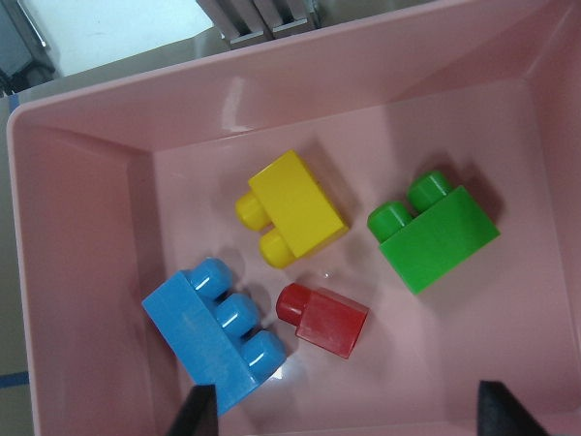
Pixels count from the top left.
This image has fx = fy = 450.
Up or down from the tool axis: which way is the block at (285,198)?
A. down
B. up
B
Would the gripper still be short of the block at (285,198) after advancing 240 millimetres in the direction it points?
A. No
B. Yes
A
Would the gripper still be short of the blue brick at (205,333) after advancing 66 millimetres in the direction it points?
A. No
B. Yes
B
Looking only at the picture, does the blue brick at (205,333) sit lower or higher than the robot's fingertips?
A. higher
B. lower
A
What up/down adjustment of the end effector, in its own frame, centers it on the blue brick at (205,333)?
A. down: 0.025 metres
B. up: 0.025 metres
A
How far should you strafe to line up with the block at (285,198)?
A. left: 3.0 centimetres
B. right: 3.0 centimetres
A
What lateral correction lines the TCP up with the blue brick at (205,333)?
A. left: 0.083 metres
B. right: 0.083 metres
A
